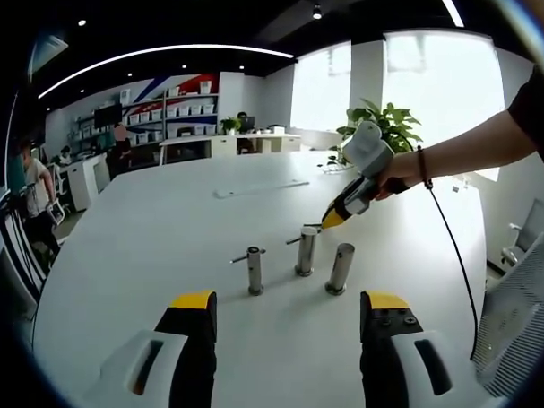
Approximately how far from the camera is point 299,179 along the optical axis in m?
0.637

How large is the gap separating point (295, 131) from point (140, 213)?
4283 mm

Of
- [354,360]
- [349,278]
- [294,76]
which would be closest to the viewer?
[354,360]

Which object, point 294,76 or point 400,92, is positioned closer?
point 400,92

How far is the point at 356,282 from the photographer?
0.217 meters

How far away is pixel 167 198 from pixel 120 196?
210 millimetres

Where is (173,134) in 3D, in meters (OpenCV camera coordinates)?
(-2.576, -1.820, 4.229)

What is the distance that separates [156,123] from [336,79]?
4.294 meters

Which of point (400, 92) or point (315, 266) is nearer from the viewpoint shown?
point (315, 266)

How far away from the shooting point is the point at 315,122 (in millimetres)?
3606

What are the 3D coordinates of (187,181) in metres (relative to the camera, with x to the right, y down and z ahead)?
(-0.288, -0.078, 0.601)

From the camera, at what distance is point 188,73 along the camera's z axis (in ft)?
13.145

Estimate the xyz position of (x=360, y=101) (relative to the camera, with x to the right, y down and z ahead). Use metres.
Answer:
(1.356, -1.621, 2.431)

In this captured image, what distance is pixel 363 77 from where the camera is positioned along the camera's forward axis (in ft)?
7.396

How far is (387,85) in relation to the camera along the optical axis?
201.3 centimetres

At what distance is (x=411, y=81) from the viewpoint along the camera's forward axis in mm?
1656

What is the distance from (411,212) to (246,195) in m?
0.460

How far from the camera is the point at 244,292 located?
0.206 metres

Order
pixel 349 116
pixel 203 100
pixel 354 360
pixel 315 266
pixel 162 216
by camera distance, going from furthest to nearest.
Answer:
1. pixel 203 100
2. pixel 349 116
3. pixel 162 216
4. pixel 315 266
5. pixel 354 360

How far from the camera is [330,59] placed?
2877 millimetres

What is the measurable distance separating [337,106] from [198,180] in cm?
331.9

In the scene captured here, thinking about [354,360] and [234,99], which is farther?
[234,99]

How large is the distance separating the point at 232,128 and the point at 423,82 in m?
3.133
